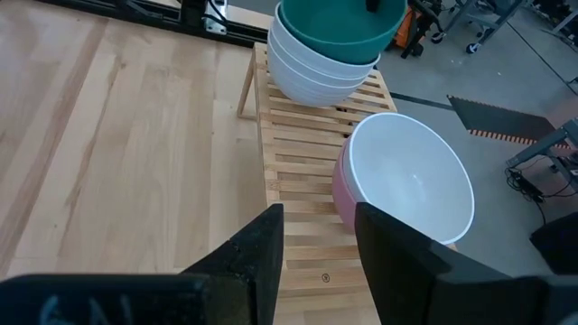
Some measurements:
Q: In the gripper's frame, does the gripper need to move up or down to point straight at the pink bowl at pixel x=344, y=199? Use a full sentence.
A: To aim directly at the pink bowl at pixel x=344, y=199, the end effector must shift, in its own frame, down.
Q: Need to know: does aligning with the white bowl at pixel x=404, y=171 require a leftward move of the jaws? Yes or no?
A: No
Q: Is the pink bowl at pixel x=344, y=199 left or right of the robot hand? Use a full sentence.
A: The pink bowl at pixel x=344, y=199 lies to the gripper's right.
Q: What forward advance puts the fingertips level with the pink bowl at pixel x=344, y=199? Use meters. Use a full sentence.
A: The fingertips would come level with the pink bowl at pixel x=344, y=199 after a forward move of 0.166 m.
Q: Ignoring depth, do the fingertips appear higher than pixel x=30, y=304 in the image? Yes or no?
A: Yes.
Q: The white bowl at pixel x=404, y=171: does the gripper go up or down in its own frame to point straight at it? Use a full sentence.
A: To aim directly at the white bowl at pixel x=404, y=171, the end effector must shift, in its own frame, down.
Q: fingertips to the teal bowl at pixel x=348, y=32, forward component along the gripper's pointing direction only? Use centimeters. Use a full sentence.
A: Projected onto the approach axis, the distance from the fingertips to the teal bowl at pixel x=348, y=32 comes to 36.2 cm.
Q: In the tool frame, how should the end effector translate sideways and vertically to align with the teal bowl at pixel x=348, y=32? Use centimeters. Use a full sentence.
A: Aligning the claw with the teal bowl at pixel x=348, y=32 in the end effector's frame takes 7.1 cm to the right and 8.6 cm up.
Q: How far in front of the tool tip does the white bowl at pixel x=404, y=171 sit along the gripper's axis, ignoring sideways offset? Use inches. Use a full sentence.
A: To be level with the white bowl at pixel x=404, y=171, the gripper must still advance 9.0 in.
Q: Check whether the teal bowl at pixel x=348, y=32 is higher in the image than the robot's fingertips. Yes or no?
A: Yes.
